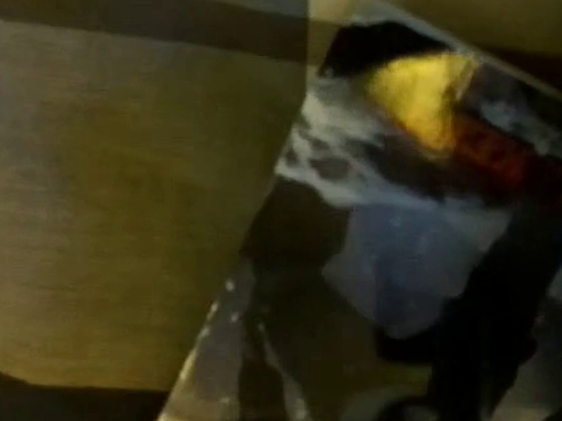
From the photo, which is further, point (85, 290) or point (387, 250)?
point (85, 290)

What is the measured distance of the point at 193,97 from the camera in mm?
205

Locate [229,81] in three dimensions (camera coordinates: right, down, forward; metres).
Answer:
(-0.010, -0.026, 0.204)

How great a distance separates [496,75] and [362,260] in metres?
0.041

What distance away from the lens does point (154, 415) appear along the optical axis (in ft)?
0.715

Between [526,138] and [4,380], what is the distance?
124mm

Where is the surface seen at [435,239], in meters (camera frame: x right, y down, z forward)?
(0.028, 0.005, 0.175)

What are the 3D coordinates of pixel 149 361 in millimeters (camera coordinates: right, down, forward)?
(-27, 32, 216)

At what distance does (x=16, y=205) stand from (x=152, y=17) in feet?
0.153

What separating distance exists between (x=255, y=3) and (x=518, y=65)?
54mm

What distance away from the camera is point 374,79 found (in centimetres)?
16.9

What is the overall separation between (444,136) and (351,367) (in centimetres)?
4.7

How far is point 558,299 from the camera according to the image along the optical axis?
0.170 metres

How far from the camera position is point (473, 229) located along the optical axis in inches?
6.80

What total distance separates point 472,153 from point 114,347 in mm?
90

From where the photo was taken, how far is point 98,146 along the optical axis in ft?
0.684

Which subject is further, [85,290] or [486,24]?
[85,290]

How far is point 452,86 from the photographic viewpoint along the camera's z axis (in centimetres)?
16.8

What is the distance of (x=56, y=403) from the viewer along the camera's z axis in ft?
0.726

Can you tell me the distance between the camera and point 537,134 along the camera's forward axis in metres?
0.167

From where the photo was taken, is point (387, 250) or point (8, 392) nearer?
point (387, 250)
